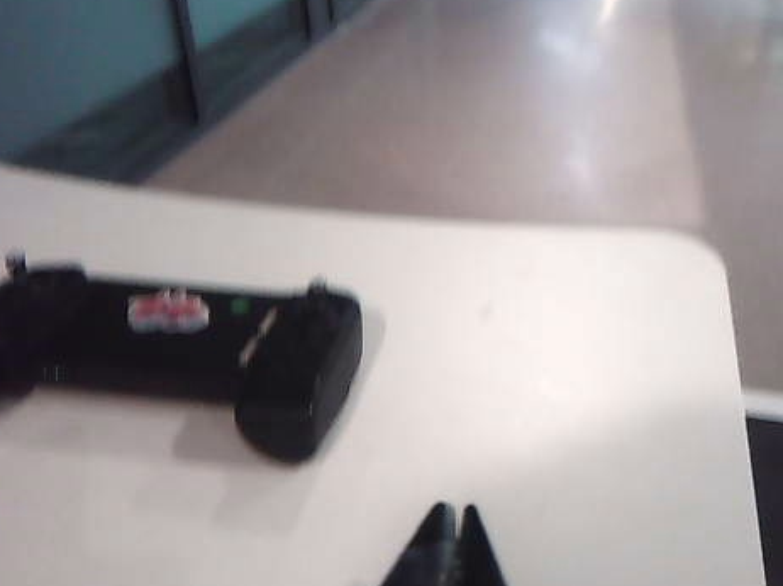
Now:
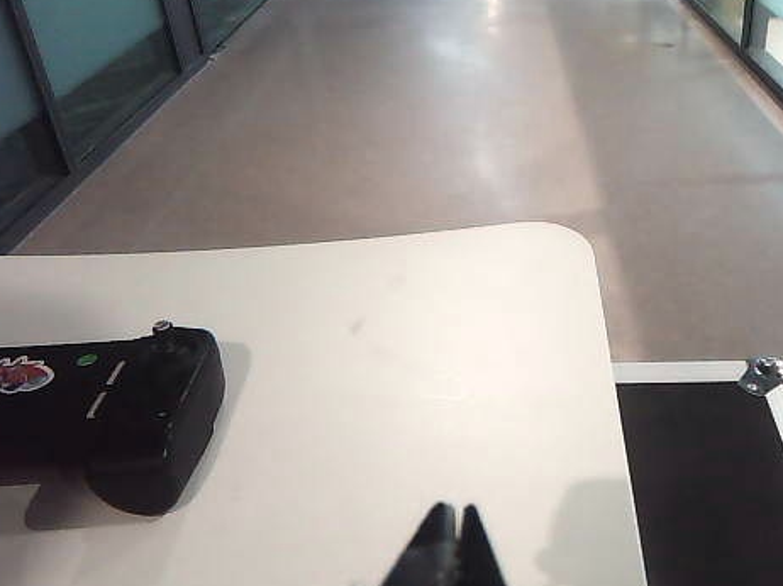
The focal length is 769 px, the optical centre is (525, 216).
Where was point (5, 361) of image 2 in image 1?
[165, 294]
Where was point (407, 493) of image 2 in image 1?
[528, 490]
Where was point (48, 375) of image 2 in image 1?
[203, 312]
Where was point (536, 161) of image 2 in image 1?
[641, 168]
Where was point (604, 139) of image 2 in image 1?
[713, 154]
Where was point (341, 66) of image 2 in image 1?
[459, 50]
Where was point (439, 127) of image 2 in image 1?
[548, 122]
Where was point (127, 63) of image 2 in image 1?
[263, 24]
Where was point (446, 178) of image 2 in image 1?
[549, 173]
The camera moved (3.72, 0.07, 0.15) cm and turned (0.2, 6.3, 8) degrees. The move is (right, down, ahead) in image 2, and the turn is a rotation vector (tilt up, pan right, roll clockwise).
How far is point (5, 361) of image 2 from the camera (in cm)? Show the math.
In image 1: (165, 294)
Lens distortion: small
Corrected for the turn = (165, 294) rotated by (-0.2, -6.3, -8) degrees = (72, 360)
Shift in x = 72 - 5 = 67 px
Pixels from centre = 72 - 525 = -453 px
Depth = (focal length · move right - pixels from centre · move ahead) / shift = (769 · 3.72 - (-453) · 0.15) / 67 = (2860.68 - (-67.95)) / 67 = 2928.63 / 67 = 43.7 cm
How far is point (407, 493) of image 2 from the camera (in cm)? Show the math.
In image 1: (528, 490)
Lens distortion: small
Corrected for the turn = (528, 490) rotated by (-0.2, -6.3, -8) degrees = (482, 497)
Shift in x = 482 - 407 = 75 px
Pixels from centre = 482 - 525 = -43 px
Depth = (focal length · move right - pixels from centre · move ahead) / shift = (769 · 3.72 - (-43) · 0.15) / 75 = (2860.68 - (-6.45)) / 75 = 2867.13 / 75 = 38.2 cm
